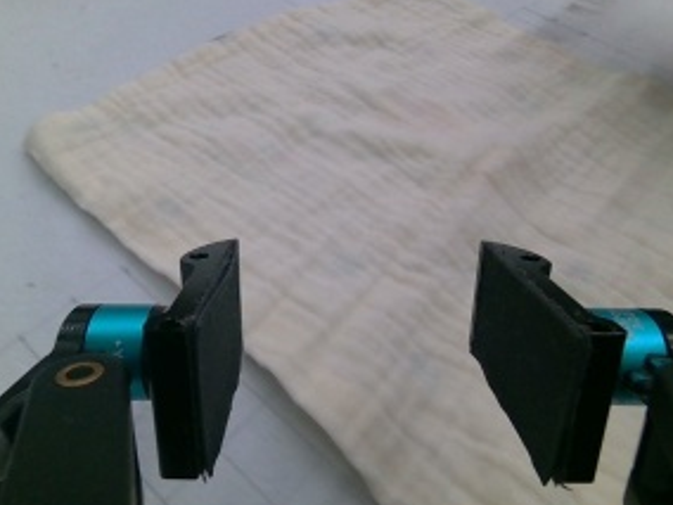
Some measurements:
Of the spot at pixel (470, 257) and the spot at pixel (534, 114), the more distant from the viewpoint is the spot at pixel (534, 114).
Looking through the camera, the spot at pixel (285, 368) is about 17 cm away.
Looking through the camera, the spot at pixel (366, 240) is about 21 cm away.
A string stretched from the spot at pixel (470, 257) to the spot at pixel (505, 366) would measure 12 cm.
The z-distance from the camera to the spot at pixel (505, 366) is 9 cm.
